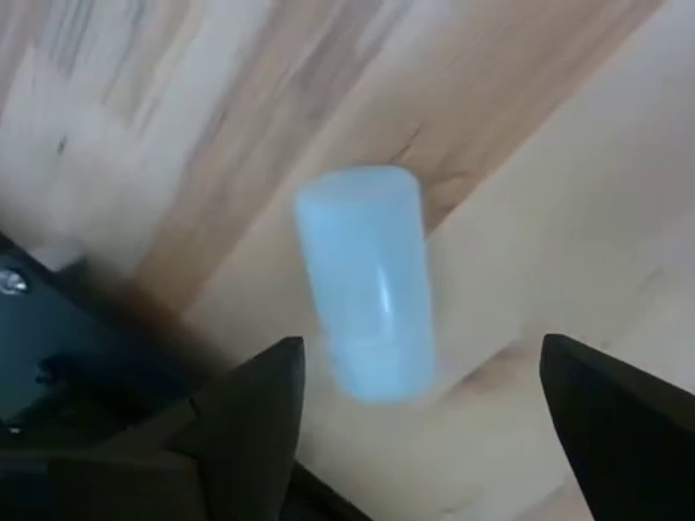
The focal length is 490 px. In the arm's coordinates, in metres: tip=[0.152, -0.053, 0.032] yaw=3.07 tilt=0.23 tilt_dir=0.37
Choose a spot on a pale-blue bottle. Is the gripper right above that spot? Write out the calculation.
Pale-blue bottle: pixel (366, 279)
Spot straight below the gripper: (444, 266)
Gap right in the picture ≈ -0.019 m
Gap up in the picture ≈ 0.007 m (measured parallel to the ground, though from here the point appears below the landing spot)
Picture right, in the arm's axes = (cos(yaw), sin(yaw)) = (cos(3.07), sin(3.07)) = (-0.997, 0.072)
Picture up, in the arm's axes = (-sin(yaw), cos(yaw)) = (-0.072, -0.997)
Move = gap right × picture right + gap up × picture up = -0.019 × (-0.997, 0.072) + 0.007 × (-0.072, -0.997) = (0.018, -0.008) m
Target = tip + move = (0.152, -0.053) + (0.018, -0.008) = (0.170, -0.061) m
Distance to move = √(0.018² + (-0.008)²) = 0.01970 m
Lined up (within 0.02 m)? 0.01970 < 0.02, so yes
